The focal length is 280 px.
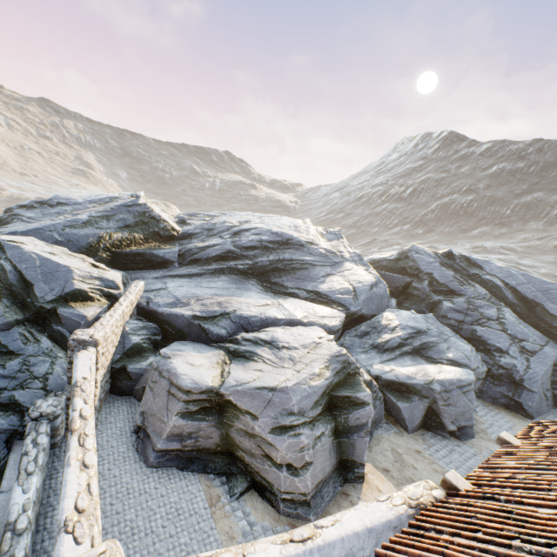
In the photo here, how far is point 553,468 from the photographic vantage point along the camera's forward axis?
5320 millimetres

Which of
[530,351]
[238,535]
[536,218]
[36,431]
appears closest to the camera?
[238,535]

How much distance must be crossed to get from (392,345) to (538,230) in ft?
248

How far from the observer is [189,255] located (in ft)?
55.7

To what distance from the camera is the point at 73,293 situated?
33.6 ft

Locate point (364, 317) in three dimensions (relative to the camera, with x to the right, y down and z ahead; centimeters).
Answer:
(490, 221, 1591)

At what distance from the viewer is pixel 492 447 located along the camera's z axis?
1159 centimetres

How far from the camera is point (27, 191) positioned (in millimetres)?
74625

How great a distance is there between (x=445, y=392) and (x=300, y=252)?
1080 cm

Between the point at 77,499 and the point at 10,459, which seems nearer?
the point at 77,499

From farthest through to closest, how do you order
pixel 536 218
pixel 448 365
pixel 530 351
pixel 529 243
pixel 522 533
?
pixel 536 218 > pixel 529 243 > pixel 530 351 > pixel 448 365 > pixel 522 533

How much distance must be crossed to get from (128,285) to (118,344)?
469 centimetres

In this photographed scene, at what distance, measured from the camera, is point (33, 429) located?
7.13m

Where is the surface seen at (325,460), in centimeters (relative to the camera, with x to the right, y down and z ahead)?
(134, 515, 786)

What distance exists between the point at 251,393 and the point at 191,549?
3.43 m

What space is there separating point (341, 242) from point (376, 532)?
18079 mm

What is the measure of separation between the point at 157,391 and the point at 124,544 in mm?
3511

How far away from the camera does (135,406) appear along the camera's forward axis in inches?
388

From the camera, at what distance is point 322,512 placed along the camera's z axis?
24.9ft

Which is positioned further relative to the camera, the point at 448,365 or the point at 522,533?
the point at 448,365

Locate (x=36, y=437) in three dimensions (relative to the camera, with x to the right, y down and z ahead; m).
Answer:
(-6.03, 3.97, 6.95)

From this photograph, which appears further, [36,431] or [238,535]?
[36,431]

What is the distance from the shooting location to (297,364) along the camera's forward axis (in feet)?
29.2
